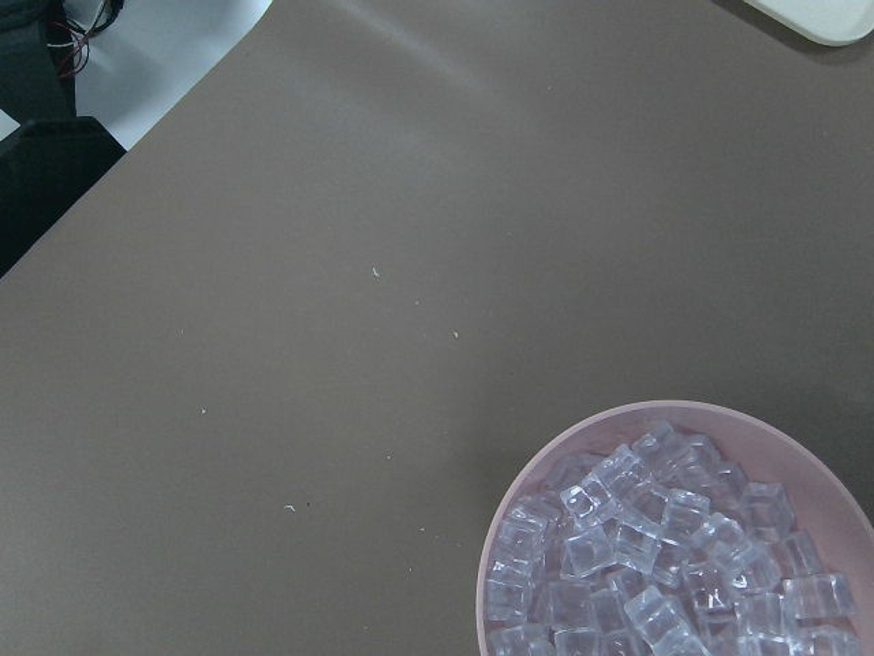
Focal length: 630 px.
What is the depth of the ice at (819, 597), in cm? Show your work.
Real span ≈ 2.1 cm
Edges: (818, 574), (821, 616)
Span in pixels = sqrt((821 - 818)^2 + (616 - 574)^2) = 42 px
Distance from the camera = focal length * real span / span in pixels = 630 * 2.1 / 42 = 31.5 cm
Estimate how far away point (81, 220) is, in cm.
45.5
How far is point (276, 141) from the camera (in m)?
0.47
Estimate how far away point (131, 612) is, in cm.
39.4
